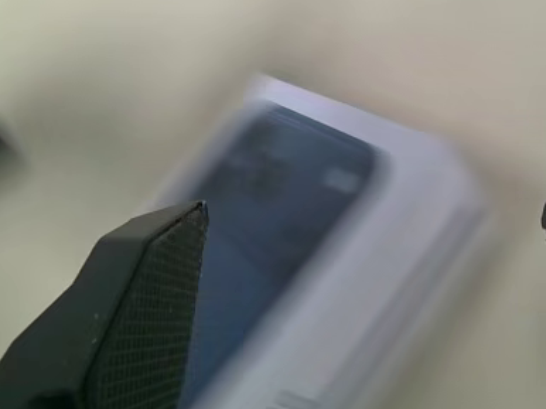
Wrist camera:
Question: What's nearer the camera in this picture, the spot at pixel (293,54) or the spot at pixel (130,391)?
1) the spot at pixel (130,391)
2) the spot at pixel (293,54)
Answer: 1

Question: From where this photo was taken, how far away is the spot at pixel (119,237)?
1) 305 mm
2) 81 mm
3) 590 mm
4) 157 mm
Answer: 2

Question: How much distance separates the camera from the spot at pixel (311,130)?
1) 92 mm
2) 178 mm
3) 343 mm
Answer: 2

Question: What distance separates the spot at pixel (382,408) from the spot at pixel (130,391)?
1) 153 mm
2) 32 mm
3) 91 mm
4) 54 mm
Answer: 3

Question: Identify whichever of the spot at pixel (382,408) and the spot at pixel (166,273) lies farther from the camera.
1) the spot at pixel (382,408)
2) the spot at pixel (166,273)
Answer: 1

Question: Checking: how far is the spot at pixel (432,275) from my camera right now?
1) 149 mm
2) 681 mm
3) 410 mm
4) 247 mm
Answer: 1

